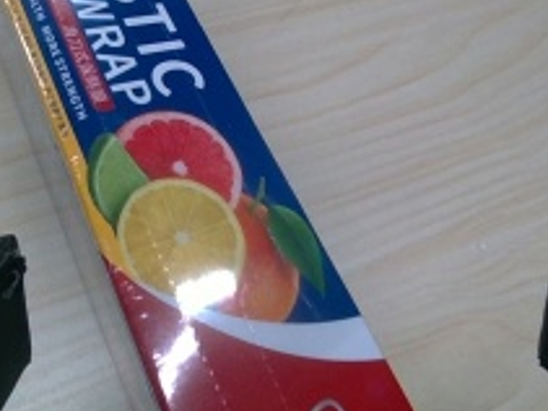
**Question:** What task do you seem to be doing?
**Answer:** Possibly picking up the package

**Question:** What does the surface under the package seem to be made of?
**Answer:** It looks like light wood or a wood-patterned laminate.

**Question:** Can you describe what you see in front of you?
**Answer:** A blue and red box of plastic wrap lies at an angle on a pale surface with a wood-grain pattern. Its front shows printed citrus fruit, including a red slice and a yellow slice, along with white lettering. Dark shapes that are probably parts of my gripper show at the left and right edges.

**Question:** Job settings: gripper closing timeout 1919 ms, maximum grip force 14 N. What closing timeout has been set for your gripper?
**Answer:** The gripper closing timeout is set to 1919 ms.

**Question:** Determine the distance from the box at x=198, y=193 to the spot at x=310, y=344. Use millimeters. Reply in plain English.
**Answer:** My estimate is 42 mm.

